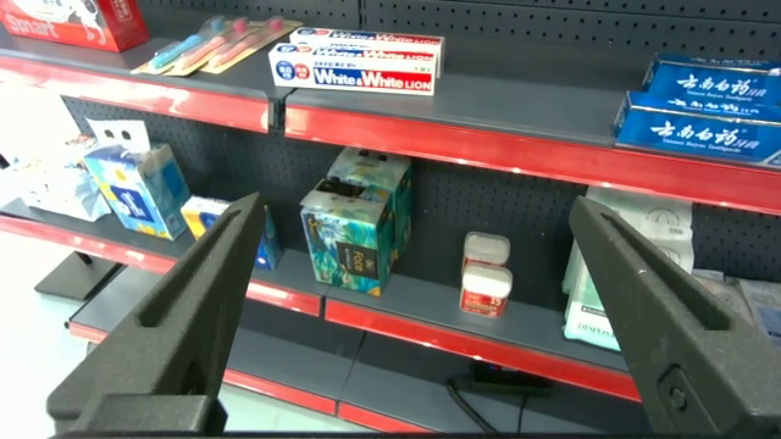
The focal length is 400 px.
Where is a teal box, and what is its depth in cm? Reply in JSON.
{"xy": [345, 212], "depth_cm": 62.8}
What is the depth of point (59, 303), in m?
1.24
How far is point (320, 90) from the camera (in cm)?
49.8
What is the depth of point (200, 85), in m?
0.50
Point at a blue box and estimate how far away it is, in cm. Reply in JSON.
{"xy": [723, 129], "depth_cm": 37.5}
